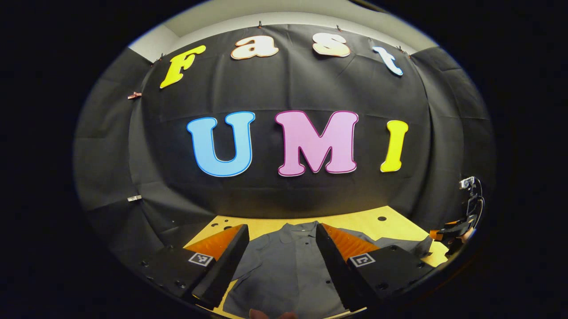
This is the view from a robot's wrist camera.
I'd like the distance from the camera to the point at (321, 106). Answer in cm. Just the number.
54.6

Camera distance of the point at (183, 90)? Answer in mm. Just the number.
494

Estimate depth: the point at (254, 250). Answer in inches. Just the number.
18.0

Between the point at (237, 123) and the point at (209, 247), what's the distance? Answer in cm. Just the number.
55.8

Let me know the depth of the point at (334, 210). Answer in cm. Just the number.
69.7

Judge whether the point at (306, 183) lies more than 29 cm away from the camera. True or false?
True.

